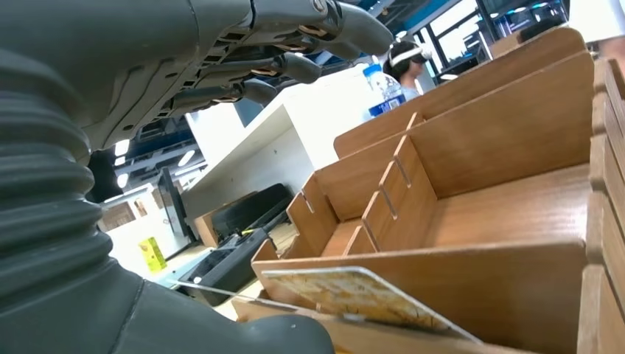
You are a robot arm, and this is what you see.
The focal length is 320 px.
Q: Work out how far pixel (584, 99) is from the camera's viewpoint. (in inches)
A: Looks like 4.9 inches.
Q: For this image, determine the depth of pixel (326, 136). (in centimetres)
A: That's 45.2 centimetres.
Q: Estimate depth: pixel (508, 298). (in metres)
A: Its depth is about 0.087 metres.
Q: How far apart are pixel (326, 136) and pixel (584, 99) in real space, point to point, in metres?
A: Just about 0.340 metres.
